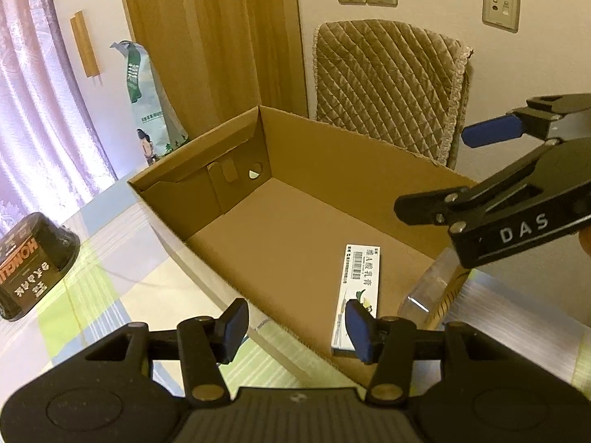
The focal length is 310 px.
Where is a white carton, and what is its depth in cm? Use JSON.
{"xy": [358, 288], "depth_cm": 29.8}
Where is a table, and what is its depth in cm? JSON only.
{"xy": [101, 280], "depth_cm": 37.3}
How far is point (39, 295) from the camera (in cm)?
34.7
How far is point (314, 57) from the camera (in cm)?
73.9
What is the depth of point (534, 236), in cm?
9.0
